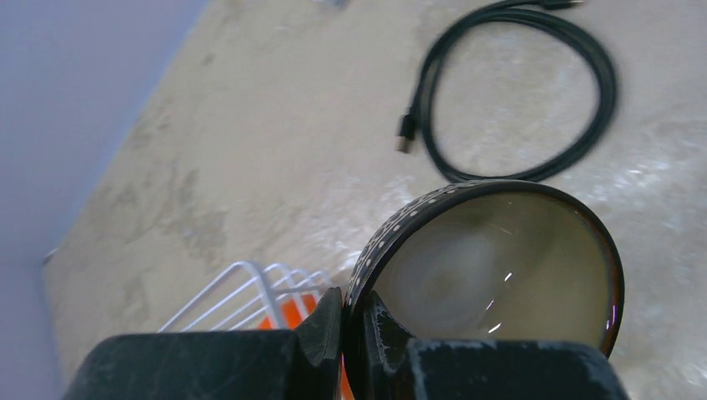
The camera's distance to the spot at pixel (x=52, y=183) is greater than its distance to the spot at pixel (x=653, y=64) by 419 millimeters.
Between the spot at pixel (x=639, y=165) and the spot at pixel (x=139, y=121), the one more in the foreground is the spot at pixel (x=639, y=165).
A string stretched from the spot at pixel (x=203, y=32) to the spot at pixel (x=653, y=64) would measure 507 millimeters.
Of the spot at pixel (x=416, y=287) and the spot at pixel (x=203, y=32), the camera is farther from the spot at pixel (x=203, y=32).
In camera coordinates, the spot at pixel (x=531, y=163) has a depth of 261 millimeters.
